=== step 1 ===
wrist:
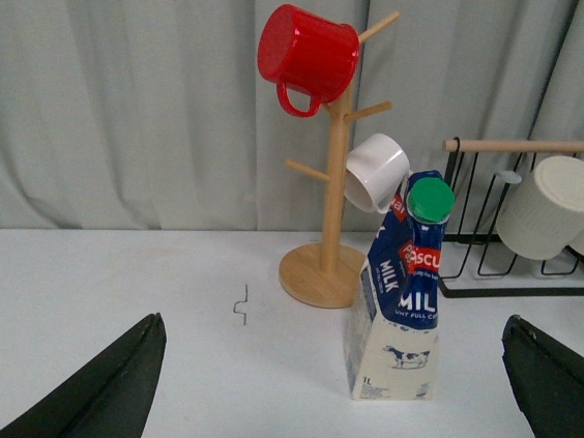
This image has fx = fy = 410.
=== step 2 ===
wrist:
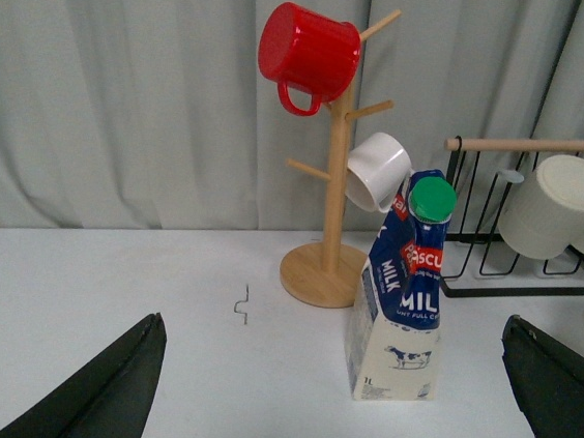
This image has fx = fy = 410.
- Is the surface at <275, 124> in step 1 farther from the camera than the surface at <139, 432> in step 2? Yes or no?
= yes
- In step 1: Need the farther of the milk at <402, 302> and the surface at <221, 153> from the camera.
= surface at <221, 153>
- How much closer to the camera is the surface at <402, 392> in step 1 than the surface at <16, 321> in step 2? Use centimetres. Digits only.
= 8.9
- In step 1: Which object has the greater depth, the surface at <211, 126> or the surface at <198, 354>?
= surface at <211, 126>
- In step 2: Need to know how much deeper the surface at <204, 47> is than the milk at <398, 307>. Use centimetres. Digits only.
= 16.7
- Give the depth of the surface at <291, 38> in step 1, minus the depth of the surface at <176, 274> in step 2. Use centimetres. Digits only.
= -19.3
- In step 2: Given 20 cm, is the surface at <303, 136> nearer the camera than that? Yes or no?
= no
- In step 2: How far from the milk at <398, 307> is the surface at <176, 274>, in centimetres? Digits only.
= 32.8
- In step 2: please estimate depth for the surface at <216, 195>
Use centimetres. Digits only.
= 58.2
